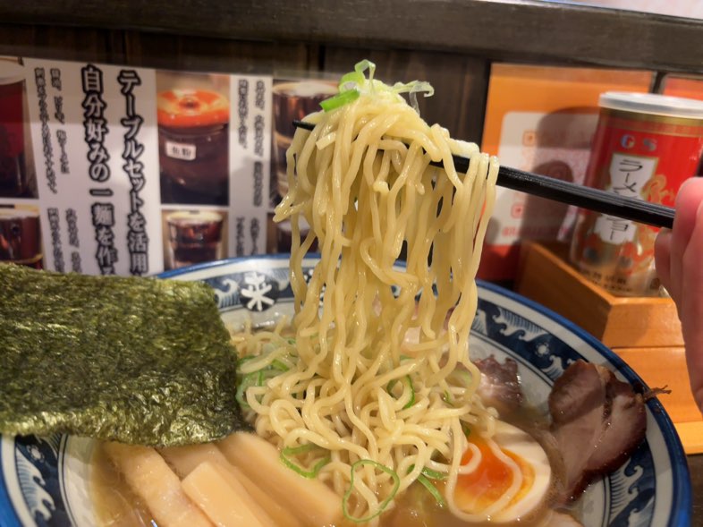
[request] How wide should I open the fingers to get around the soft-boiled egg half? Answer in inches. Tell me briefly.
[reply] Around 1.5 inches across.
[request] I'm about to grab the chopped green onion at pixel x=351, y=488. How wide is it? Answer in inches. Answer in a sentence.
[reply] I'd estimate 0.7 inches.
[request] Estimate how far from the lens the black chopstick at pixel x=567, y=192 is. Answer in inches. Answer in a sentence.
[reply] Its depth is about 9.2 inches.
